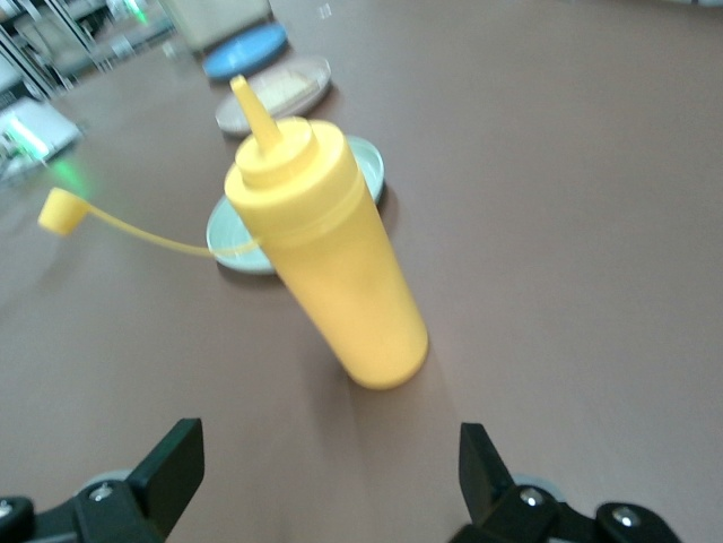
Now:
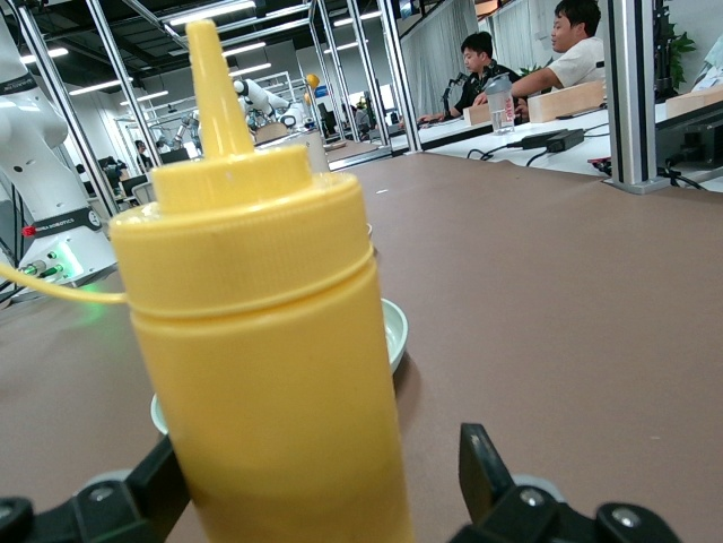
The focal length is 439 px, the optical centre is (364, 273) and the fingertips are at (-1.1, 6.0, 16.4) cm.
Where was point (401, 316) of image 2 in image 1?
[375, 153]
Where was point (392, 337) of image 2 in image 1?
[372, 173]
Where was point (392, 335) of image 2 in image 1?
[372, 171]
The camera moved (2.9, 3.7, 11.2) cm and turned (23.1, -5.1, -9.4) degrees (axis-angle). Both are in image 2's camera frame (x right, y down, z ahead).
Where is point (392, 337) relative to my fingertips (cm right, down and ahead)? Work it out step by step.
Same point in image 1: (372, 173)
Lens distortion: small
Without the rotation = (372, 173) rotated by (-23.1, 5.1, 9.4) degrees = (413, 358)
Parallax in x = 413 - 392 = 21 px
Pixels from centre = 413 - 364 = 49 px
Depth = (focal length * move right - pixels from centre * move ahead) / parallax = (439 * 2.9 - 49 * 11.2) / 21 = (1273.1 - 548.8) / 21 = 724.3 / 21 = 34.5 cm
Right of the camera = (x - centre x) * depth / focal length = (392 - 364) * 34.5 / 439 = 2.2 cm
Down from the camera = (y - centre y) * depth / focal length = (337 - 273) * 34.5 / 439 = 5.0 cm
Offset = (right, down, depth) - fingertips = (2.2, 5.0, 34.5) - (-1.1, 6.0, 16.4) = (3.3, -1.0, 18.1) cm
Would the fingertips close on that exact spot? no
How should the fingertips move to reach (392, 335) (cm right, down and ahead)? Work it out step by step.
Same point in image 1: (372, 171)
Lens distortion: small
Without the rotation = (372, 171) rotated by (-23.1, 5.1, 9.4) degrees = (413, 356)
Parallax in x = 413 - 392 = 21 px
Pixels from centre = 413 - 364 = 49 px
Depth = (focal length * move right - pixels from centre * move ahead) / parallax = (439 * 2.9 - 49 * 11.2) / 21 = (1273.1 - 548.8) / 21 = 724.3 / 21 = 34.5 cm
Right of the camera = (x - centre x) * depth / focal length = (392 - 364) * 34.5 / 439 = 2.2 cm
Down from the camera = (y - centre y) * depth / focal length = (335 - 273) * 34.5 / 439 = 4.9 cm
Offset = (right, down, depth) - fingertips = (2.2, 4.9, 34.5) - (-1.1, 6.0, 16.4) = (3.3, -1.1, 18.1) cm
Would the fingertips close on that exact spot? no
